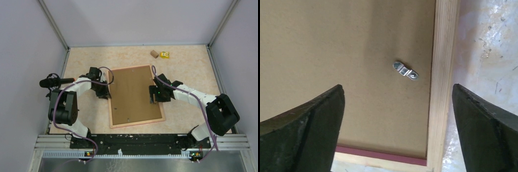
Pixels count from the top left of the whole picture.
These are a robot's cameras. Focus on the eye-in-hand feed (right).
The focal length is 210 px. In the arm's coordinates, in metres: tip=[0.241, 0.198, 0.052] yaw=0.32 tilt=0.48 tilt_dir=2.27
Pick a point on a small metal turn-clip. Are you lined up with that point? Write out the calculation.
Small metal turn-clip: at (405, 69)
Going straight down, the gripper lands at: (407, 63)
Offset right in the picture ≈ -0.002 m
Offset up in the picture ≈ -0.005 m
Picture right, in the arm's axes = (cos(yaw), sin(yaw)) = (cos(0.32), sin(0.32)) = (0.949, 0.315)
Picture up, in the arm's axes = (-sin(yaw), cos(yaw)) = (-0.315, 0.949)
Move = offset right × picture right + offset up × picture up = -0.002 × (0.949, 0.315) + (-0.005) × (-0.315, 0.949) = (0.000, -0.005) m
Target = tip + move = (0.241, 0.198) + (0.000, -0.005) = (0.241, 0.193) m
Distance to move = √(0.000² + (-0.005)²) = 0.005 m
Lined up (within 0.02 m)? 0.005 < 0.02, so yes
